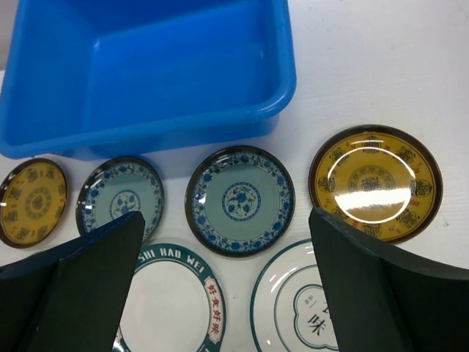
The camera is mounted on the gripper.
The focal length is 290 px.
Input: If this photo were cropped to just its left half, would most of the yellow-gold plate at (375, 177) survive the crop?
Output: no
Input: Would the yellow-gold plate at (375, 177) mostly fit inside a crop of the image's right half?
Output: yes
